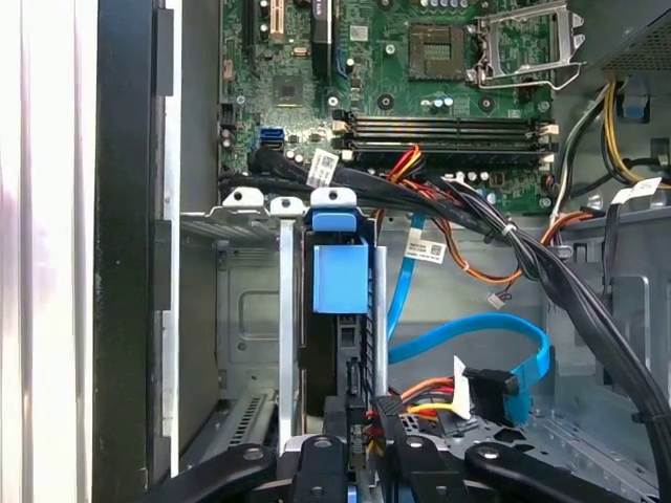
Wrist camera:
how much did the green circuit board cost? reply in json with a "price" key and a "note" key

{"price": null, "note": "can't tell the price from the photo"}

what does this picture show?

the inside of an opened desktop computer, with a black robotic gripper at the bottom of the view.

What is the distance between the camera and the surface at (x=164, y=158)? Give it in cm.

14.8 cm

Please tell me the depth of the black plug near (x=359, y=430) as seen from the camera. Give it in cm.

14.7 cm

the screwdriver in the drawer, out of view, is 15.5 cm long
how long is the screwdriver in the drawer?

the screwdriver is 15.5 cm long.

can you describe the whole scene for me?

it's a view down into an open computer case, with a green circuit board at the top and bundles of black, yellow and orange wires running across the metal interior. a bright blue plastic piece sits near the middle, with flat blue cables beside it. a black gripper reaches in from the bottom edge.

